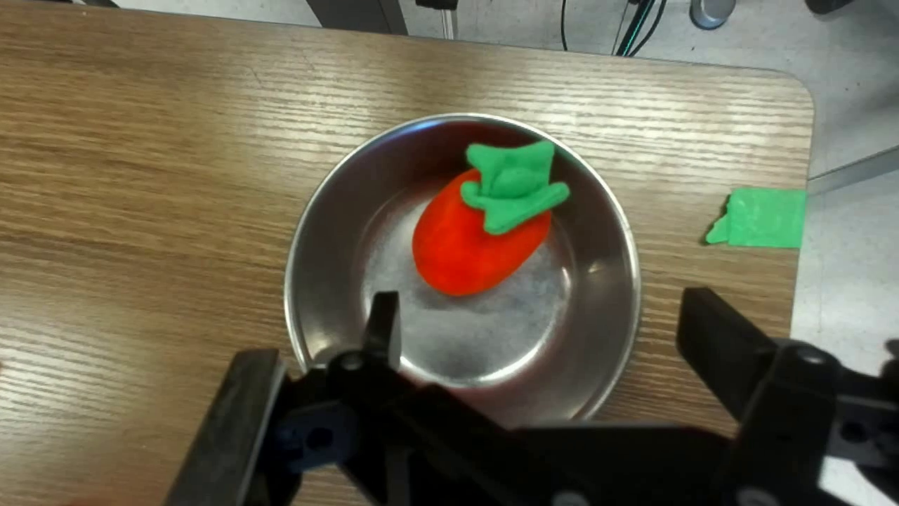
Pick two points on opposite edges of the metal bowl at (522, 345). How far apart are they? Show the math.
Real size ≈ 12.0 cm
Edge pixels: (302, 215), (638, 309)
Apparent size = √((638 - 302)² + (309 - 215)²) = 349 px
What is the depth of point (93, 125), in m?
0.240
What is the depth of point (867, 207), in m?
0.905
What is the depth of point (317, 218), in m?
0.183
